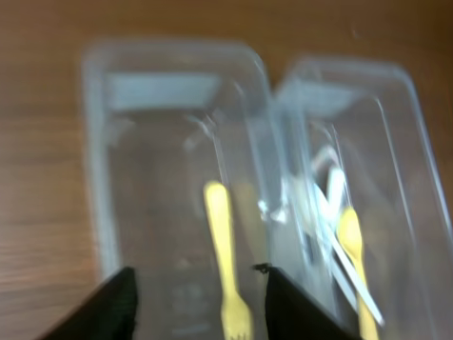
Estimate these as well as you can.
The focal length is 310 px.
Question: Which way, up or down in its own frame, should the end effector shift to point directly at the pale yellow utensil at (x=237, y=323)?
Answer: down

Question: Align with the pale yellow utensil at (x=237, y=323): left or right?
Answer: right

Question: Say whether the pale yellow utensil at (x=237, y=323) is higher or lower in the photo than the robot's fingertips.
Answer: lower

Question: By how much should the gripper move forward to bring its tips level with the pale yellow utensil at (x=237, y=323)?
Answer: 11.8 cm

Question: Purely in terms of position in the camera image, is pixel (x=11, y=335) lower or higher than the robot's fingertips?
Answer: lower

